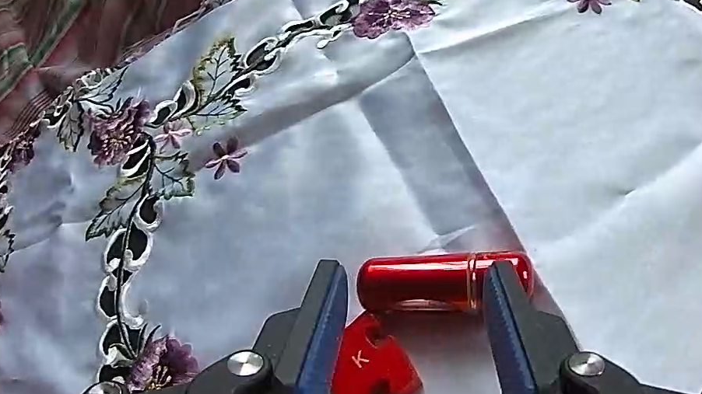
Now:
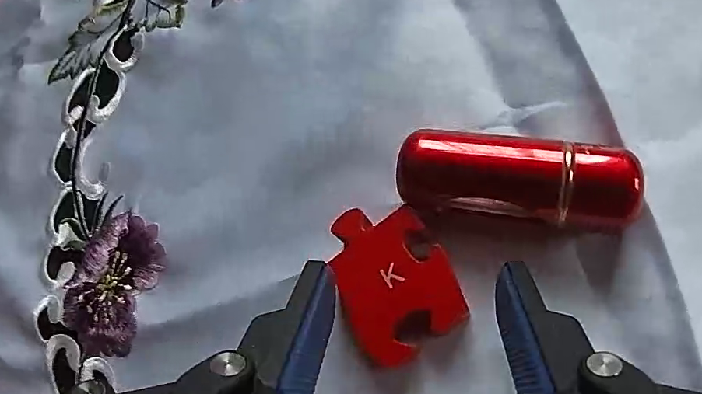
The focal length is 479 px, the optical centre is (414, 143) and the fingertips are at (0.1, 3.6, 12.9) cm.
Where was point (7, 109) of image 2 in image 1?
[50, 260]
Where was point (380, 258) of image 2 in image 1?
[351, 348]
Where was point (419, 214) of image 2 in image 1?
[375, 316]
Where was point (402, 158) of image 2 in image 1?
[360, 278]
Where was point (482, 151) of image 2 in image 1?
[416, 267]
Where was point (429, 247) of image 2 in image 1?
[385, 338]
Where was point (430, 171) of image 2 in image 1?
[380, 285]
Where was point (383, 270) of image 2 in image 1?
[354, 356]
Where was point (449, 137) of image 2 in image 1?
[393, 261]
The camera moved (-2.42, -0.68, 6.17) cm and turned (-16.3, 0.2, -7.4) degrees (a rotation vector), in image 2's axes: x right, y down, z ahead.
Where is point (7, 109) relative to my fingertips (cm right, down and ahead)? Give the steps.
In image 1: (50, 260)
Lens distortion: too large to triangulate
Depth ≈ 20.0 cm
Right of the camera ≈ -23.3 cm
Down from the camera ≈ -1.9 cm
Offset = (right, down, depth) - fingertips = (-23.3, -1.9, 20.0) - (0.1, 3.6, 12.9) = (-23.4, -5.5, 7.1) cm
Between the fingers? no
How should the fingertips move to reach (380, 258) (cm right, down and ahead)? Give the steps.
In image 1: (351, 348)
Lens distortion: too large to triangulate
Depth ≈ 13.4 cm
Right of the camera = (x - centre x) × depth / focal length = (380 - 414) × 13.4 / 479 = -1.0 cm
Down from the camera = (y - centre y) × depth / focal length = (258 - 143) × 13.4 / 479 = 3.2 cm
Offset = (right, down, depth) - fingertips = (-1.0, 3.2, 13.4) - (0.1, 3.6, 12.9) = (-1.1, -0.4, 0.5) cm
Between the fingers? maybe
